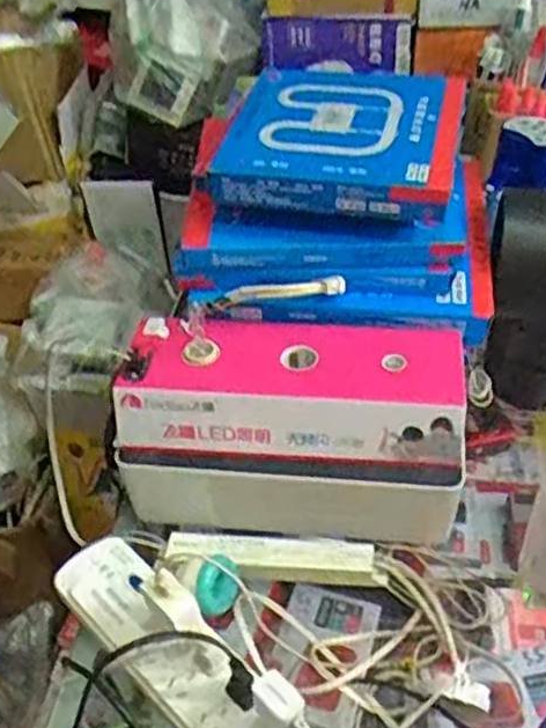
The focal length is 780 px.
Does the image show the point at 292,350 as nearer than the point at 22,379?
Yes

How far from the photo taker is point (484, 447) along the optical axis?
1.038 metres

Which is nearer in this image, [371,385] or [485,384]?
[371,385]

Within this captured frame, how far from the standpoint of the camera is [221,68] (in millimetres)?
1165

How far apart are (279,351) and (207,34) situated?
66.6 cm

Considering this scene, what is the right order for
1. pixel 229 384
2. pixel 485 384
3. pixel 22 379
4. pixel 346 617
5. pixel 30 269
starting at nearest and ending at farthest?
pixel 229 384
pixel 346 617
pixel 485 384
pixel 22 379
pixel 30 269

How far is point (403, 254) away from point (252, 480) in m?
0.242

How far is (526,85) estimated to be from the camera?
3.286 ft

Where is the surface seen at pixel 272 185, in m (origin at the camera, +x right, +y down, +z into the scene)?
(0.000, -0.149, 0.671)

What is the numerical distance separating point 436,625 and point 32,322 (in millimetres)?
741

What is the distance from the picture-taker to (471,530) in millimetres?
979

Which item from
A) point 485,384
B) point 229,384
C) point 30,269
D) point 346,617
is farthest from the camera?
point 30,269

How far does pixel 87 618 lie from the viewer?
2.128 ft

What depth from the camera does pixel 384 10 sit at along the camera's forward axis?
116.1cm

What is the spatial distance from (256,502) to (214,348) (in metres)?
0.143

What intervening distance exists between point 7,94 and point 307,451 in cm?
83.2

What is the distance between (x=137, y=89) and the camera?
1.184 metres

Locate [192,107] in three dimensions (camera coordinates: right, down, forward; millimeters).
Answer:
(-117, -378, 1192)

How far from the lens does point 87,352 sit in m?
1.096

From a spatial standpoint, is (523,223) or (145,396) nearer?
(145,396)

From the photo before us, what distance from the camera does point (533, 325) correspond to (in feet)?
2.599

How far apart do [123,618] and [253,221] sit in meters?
0.358

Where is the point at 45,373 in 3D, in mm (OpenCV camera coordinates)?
(-314, 14, 1107)
